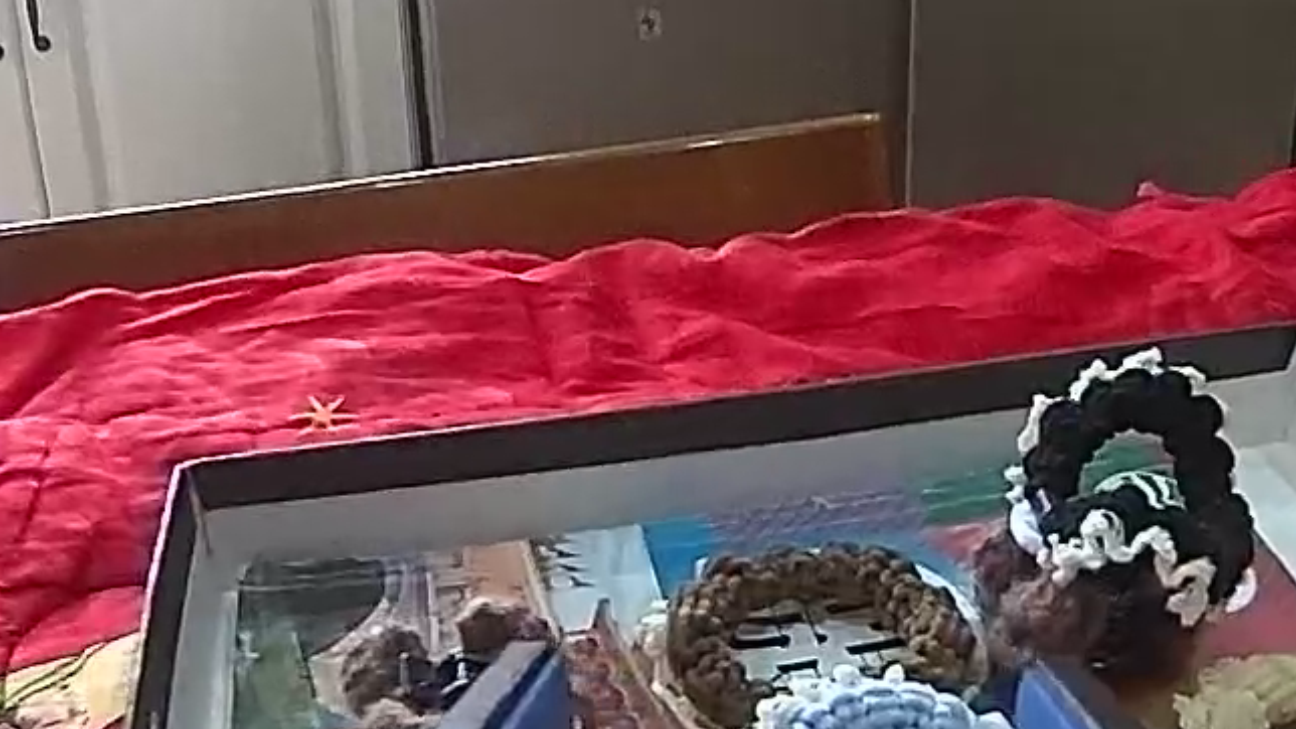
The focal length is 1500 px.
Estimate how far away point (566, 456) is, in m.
0.380
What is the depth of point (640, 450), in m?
0.385
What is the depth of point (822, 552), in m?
0.355
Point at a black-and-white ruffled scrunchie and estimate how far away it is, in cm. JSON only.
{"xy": [1101, 570], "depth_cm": 31.4}
